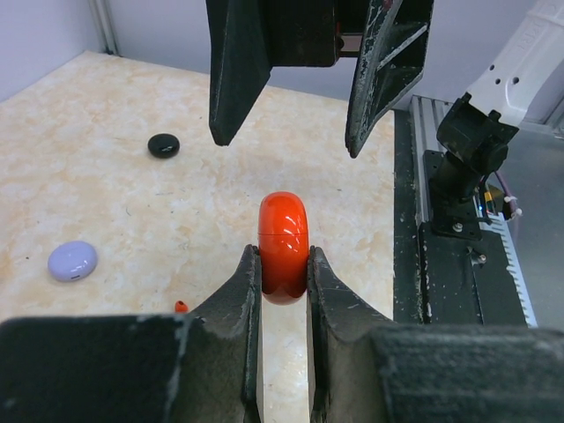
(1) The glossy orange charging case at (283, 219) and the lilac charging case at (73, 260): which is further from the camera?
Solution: the lilac charging case
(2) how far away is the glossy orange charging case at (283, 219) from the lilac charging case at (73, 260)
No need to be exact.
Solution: 350 millimetres
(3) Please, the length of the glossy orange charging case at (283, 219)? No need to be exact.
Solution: 44 millimetres
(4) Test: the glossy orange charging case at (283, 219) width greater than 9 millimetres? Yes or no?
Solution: yes
